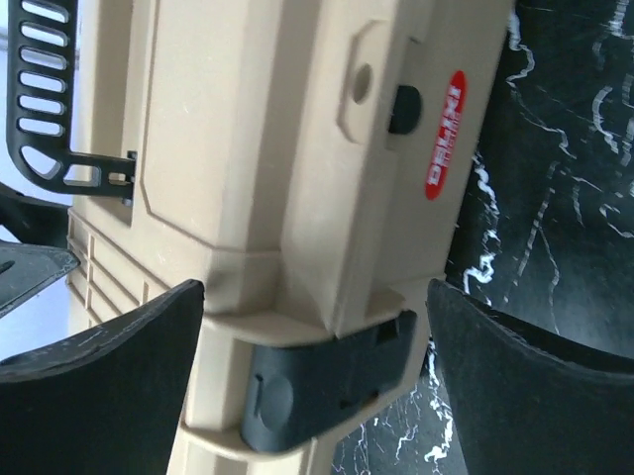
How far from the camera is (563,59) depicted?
0.253m

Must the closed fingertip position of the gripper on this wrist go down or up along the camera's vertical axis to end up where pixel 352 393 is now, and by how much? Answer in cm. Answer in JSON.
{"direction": "down", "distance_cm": 5.2}

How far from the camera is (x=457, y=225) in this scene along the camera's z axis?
307 millimetres

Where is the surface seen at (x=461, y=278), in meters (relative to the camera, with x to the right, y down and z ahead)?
(0.111, 0.029, 0.306)

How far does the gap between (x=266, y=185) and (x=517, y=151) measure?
0.684ft

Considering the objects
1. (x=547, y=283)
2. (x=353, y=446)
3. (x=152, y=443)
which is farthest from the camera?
(x=353, y=446)

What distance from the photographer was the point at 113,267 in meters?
0.224

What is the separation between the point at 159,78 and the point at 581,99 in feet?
0.828

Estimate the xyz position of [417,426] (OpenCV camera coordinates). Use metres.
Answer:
(0.085, 0.161, 0.337)

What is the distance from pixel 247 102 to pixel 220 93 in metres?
0.015

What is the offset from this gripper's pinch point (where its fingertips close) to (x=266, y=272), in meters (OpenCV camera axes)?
(-0.020, -0.007, 0.009)

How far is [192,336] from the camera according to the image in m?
0.136

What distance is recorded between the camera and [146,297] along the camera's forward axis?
192 millimetres

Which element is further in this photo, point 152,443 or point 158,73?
point 158,73

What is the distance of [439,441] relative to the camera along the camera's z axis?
32.3 centimetres

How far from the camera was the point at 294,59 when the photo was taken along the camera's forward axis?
14.3 cm

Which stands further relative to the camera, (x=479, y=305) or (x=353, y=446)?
(x=353, y=446)

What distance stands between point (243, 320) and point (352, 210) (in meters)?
0.061

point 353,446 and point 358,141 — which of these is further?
point 353,446

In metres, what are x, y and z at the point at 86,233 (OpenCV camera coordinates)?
(-0.155, -0.006, 0.254)

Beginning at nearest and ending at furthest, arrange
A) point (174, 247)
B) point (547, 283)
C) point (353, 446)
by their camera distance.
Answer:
point (174, 247)
point (547, 283)
point (353, 446)

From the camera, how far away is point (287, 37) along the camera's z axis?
5.48 inches

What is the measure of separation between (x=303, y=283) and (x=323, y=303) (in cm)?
1.1

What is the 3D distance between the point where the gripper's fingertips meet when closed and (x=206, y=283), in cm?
4.4

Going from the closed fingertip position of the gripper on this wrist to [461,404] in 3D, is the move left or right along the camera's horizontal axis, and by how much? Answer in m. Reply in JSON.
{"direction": "right", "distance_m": 0.044}

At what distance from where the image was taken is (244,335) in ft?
0.482

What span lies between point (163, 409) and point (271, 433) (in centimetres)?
5.7
